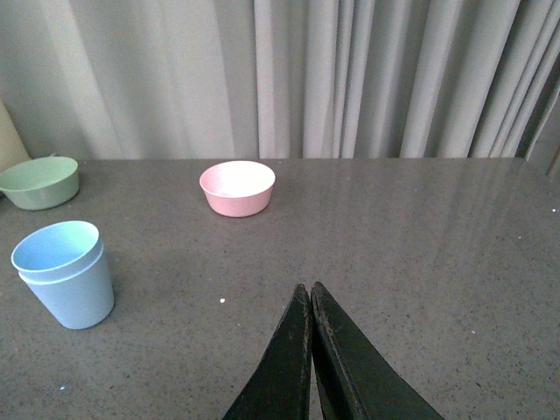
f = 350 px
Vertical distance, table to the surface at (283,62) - 19 cm
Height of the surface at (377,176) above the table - 0 cm
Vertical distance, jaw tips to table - 23 cm
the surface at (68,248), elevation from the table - 7 cm
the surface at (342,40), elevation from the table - 23 cm
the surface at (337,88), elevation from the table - 15 cm
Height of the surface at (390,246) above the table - 0 cm
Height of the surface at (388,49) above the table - 21 cm
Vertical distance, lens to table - 30 cm
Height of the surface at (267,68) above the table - 18 cm
